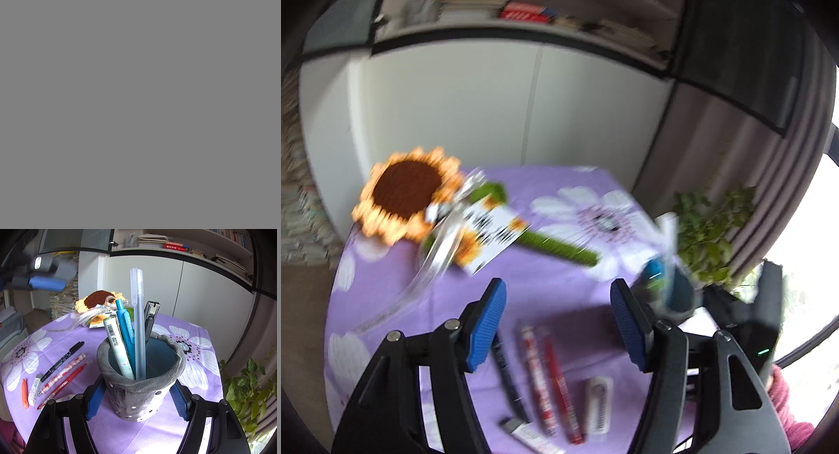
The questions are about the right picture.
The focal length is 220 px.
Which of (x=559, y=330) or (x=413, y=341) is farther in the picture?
(x=559, y=330)

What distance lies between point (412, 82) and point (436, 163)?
33.0 centimetres

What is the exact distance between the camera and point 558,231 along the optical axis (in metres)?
0.348

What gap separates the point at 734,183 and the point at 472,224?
784 millimetres

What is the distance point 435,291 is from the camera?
0.735 ft

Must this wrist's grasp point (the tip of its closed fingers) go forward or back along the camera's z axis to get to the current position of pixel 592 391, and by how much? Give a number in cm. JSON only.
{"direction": "forward", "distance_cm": 3.7}

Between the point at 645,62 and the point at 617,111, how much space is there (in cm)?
24.0

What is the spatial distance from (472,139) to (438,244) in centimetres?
47.6

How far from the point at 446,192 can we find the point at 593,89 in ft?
1.873

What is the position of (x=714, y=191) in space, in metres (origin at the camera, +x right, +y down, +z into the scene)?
(0.544, -0.130, 0.611)

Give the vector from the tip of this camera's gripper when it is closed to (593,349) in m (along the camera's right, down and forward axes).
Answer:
(0.037, 0.104, 0.085)

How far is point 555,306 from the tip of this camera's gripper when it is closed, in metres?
0.133

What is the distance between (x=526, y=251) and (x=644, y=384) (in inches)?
9.48

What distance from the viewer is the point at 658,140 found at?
82.7 cm

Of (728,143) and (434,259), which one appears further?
(728,143)

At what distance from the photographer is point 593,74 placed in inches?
21.45

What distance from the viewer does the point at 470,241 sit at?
260 millimetres

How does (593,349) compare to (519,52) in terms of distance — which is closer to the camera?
(593,349)

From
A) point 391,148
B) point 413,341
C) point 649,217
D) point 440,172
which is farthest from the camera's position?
point 649,217

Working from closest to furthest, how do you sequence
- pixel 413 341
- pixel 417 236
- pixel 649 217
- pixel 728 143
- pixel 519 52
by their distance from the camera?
pixel 413 341 → pixel 417 236 → pixel 519 52 → pixel 728 143 → pixel 649 217

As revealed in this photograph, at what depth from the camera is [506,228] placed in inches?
11.39

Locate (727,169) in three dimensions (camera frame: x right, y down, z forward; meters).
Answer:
(0.574, -0.202, 0.553)

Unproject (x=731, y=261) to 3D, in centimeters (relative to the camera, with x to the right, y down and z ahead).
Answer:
(60.2, 11.8, 57.8)

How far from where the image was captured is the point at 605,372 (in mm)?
196

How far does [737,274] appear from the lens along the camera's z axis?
550mm

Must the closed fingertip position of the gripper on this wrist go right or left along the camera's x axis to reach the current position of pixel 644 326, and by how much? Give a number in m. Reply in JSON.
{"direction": "right", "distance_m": 0.031}

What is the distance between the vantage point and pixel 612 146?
77.7cm
